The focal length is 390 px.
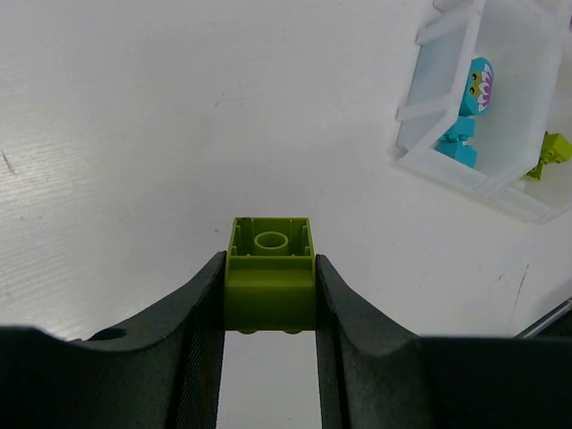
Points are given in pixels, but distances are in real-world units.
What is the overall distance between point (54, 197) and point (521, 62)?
0.470m

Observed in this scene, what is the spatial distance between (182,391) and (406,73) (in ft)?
1.362

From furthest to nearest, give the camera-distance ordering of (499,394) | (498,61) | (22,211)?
(498,61) > (22,211) > (499,394)

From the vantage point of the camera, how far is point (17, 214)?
0.920 feet

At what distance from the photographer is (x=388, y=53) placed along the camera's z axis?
1.331 ft

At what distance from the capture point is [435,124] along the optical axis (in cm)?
35.7

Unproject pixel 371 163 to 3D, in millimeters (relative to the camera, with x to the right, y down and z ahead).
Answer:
(90, -53, 405)

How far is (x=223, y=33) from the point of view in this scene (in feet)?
1.096

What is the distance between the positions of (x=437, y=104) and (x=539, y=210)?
0.708 feet

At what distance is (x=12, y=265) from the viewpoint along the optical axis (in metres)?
0.281

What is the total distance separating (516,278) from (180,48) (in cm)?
49.2

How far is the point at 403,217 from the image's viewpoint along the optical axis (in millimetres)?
426

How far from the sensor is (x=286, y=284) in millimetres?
126

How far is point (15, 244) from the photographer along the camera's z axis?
28.1cm

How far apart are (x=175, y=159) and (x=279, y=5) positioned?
6.77 inches

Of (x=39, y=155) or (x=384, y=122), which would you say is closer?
(x=39, y=155)

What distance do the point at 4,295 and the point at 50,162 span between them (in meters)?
0.102

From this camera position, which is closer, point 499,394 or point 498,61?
point 499,394

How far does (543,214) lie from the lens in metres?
0.468

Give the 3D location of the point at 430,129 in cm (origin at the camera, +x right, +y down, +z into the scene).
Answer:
(13.5, -7.9, 36.0)

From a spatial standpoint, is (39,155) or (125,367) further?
(39,155)

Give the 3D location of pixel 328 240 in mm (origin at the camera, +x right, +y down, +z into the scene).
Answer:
(42, 26, 389)

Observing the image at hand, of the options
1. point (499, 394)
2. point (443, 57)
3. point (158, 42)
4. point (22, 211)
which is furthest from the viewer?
point (443, 57)
